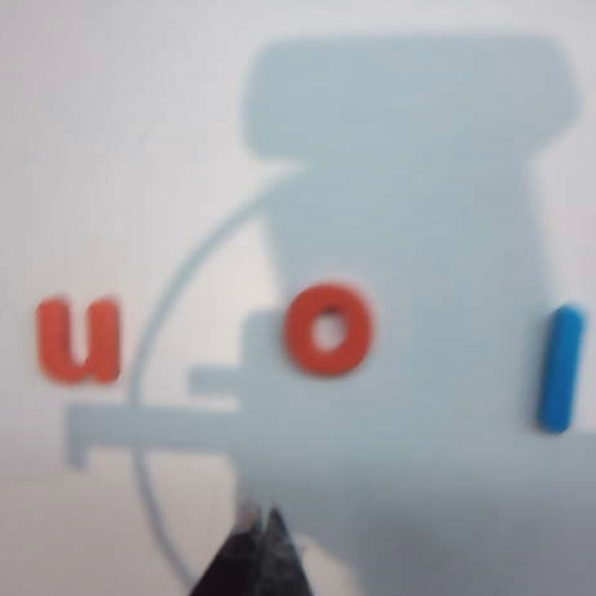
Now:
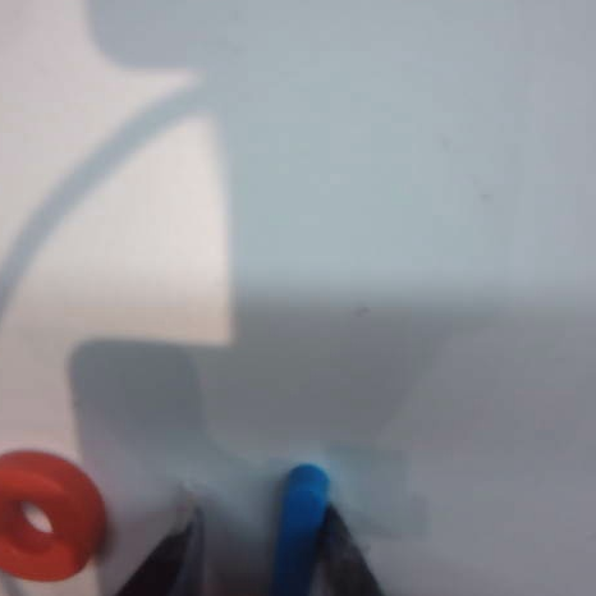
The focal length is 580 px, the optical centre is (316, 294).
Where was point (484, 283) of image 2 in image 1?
out of view
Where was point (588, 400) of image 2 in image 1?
out of view
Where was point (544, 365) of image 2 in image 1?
out of view
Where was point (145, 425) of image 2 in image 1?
out of view
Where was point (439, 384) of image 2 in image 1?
out of view
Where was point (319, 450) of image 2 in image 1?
out of view
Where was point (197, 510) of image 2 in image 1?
on the gripper
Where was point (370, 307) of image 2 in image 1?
out of view
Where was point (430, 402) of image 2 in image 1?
out of view
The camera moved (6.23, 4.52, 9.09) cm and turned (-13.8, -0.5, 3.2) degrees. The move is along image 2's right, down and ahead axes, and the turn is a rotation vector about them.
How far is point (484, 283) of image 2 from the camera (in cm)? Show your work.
Match in image 1: out of view, so can't triangulate
Estimated depth ≈ 8.6 cm
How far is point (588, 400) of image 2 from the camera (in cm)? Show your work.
Match in image 1: out of view, so can't triangulate
Estimated depth ≈ 9.1 cm
